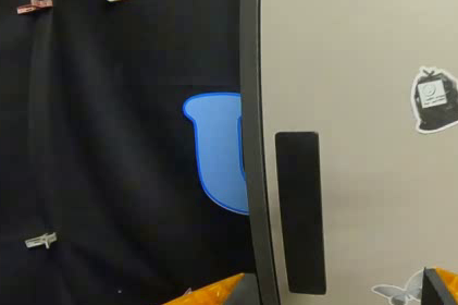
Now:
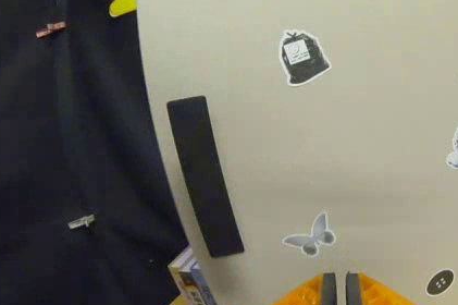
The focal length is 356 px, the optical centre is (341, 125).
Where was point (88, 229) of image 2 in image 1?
[48, 250]
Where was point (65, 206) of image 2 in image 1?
[24, 219]
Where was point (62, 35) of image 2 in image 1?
[47, 15]
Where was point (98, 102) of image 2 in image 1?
[76, 101]
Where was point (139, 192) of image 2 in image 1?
[112, 215]
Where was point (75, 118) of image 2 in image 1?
[46, 116]
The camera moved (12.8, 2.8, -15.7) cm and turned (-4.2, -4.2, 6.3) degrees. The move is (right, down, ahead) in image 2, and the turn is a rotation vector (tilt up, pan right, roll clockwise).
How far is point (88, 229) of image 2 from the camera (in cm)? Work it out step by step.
Same point in image 1: (48, 250)
Lens distortion: too large to triangulate
Depth by eye ≈ 91.9 cm
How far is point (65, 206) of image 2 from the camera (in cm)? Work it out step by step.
Same point in image 1: (24, 219)
Lens distortion: too large to triangulate
Depth by eye ≈ 85.1 cm
